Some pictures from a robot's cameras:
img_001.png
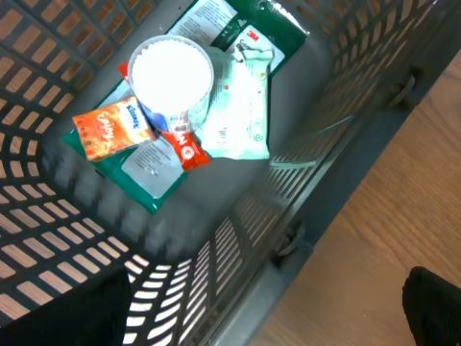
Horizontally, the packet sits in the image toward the left.
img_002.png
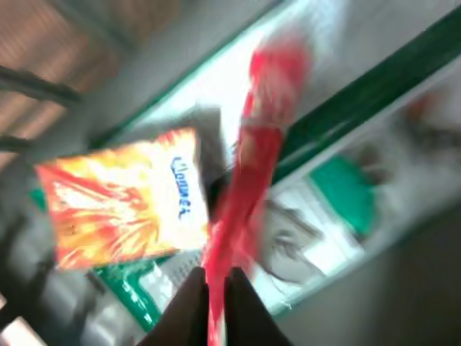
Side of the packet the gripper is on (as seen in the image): right
